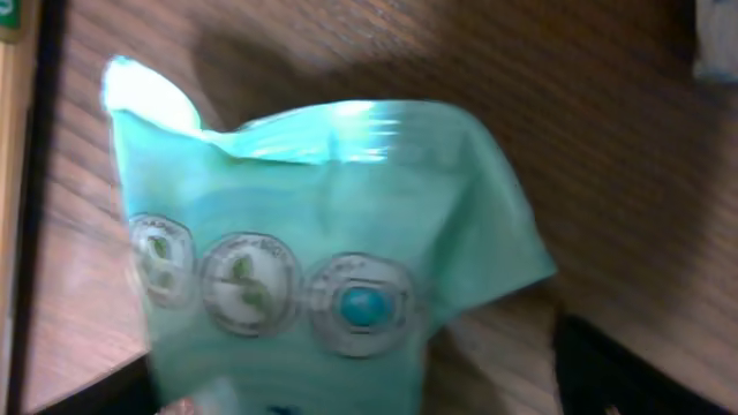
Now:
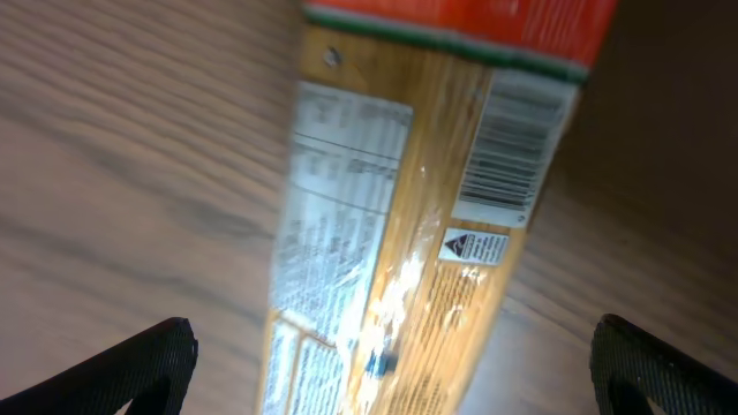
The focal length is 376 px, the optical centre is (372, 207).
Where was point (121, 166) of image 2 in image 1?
out of view
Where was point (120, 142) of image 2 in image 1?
out of view
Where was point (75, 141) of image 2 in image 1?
out of view
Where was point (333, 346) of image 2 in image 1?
out of view
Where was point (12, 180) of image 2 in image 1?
out of view
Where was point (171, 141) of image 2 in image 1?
out of view
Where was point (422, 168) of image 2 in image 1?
out of view
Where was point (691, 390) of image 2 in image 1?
on the gripper
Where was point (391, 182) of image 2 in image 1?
out of view
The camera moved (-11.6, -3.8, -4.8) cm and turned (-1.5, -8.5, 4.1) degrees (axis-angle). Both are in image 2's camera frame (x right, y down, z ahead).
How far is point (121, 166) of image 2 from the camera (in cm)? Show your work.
Same point in image 1: out of view, so can't triangulate
Depth by eye ≈ 16.4 cm
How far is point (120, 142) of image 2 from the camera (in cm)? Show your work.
Same point in image 1: out of view, so can't triangulate
Depth by eye ≈ 16.0 cm
